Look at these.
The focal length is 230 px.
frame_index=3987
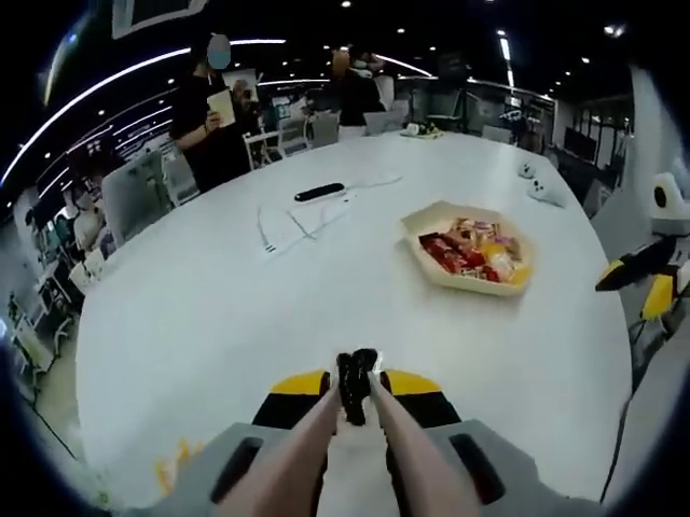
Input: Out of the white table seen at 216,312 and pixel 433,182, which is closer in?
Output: The white table seen at 216,312 is the nearer one.
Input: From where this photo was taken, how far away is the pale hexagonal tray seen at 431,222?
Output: 35.5 centimetres or so.
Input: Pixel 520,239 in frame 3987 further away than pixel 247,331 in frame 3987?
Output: yes
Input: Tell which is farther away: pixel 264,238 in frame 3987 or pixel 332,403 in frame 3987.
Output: Looks like pixel 264,238 in frame 3987.
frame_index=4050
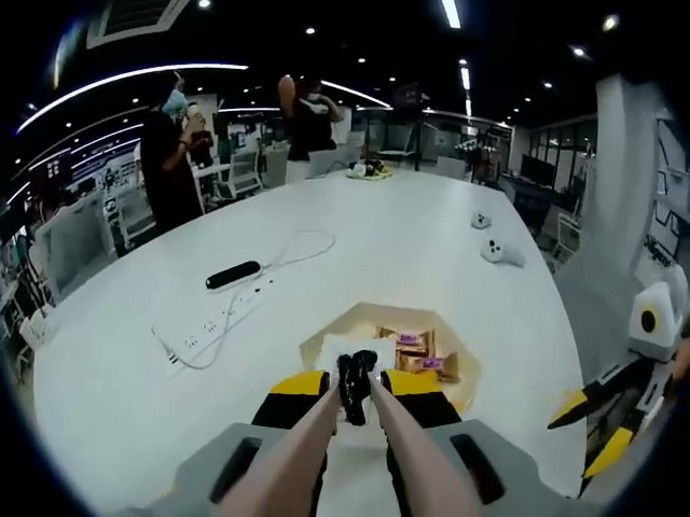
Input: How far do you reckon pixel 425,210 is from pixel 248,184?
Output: Estimated: 252.7 centimetres.
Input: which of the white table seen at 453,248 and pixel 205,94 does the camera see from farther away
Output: That's pixel 205,94.
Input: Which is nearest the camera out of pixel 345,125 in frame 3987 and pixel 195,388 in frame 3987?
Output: Closer: pixel 195,388 in frame 3987
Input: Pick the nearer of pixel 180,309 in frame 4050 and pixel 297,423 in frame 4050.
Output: Pixel 297,423 in frame 4050, by the look of it.
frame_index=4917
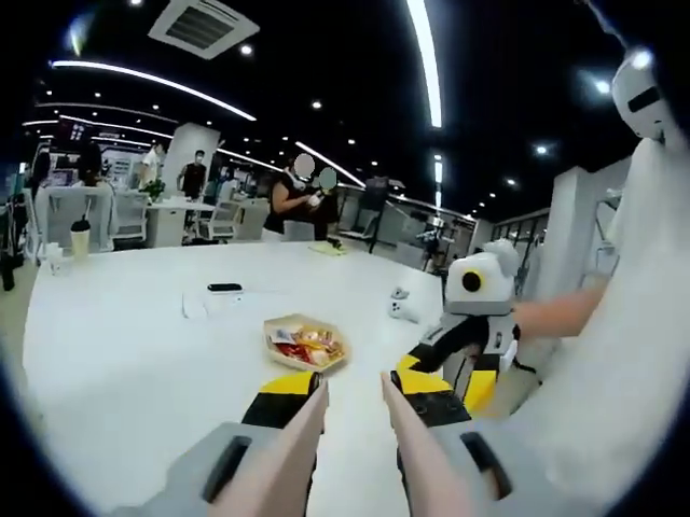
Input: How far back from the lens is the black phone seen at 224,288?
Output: About 62.9 centimetres.
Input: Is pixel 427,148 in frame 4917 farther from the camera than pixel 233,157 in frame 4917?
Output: no
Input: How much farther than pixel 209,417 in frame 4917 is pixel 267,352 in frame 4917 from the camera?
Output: By about 20.3 centimetres.
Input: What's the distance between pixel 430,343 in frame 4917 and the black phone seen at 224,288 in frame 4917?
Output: Best guess: 62.8 centimetres.
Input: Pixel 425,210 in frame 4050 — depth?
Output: The camera is 79.2 centimetres from pixel 425,210 in frame 4050.
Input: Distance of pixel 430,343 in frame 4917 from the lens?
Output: The camera is 21.4 centimetres from pixel 430,343 in frame 4917.
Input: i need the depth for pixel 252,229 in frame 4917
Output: Around 456.4 centimetres.
